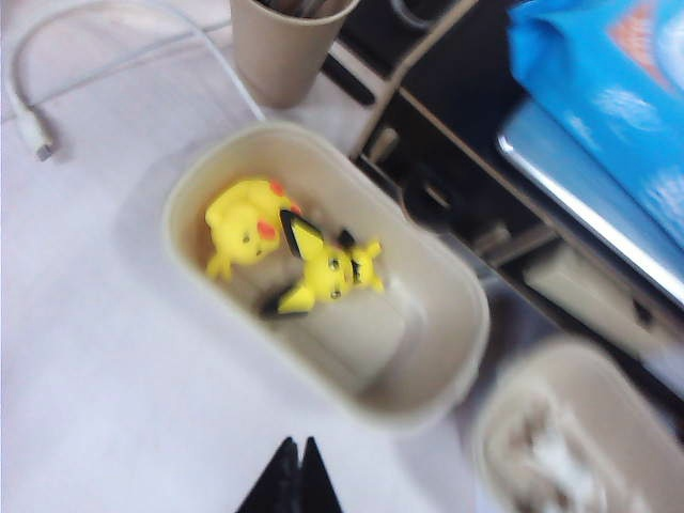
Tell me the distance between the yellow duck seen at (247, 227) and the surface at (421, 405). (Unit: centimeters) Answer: 13.1
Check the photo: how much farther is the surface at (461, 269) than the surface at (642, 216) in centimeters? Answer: 4.8
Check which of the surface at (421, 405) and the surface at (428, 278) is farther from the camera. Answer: surface at (428, 278)
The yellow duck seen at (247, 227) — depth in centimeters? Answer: 26.2
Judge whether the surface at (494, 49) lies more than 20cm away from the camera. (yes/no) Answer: Yes
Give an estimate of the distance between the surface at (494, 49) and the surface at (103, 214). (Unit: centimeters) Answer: 23.3
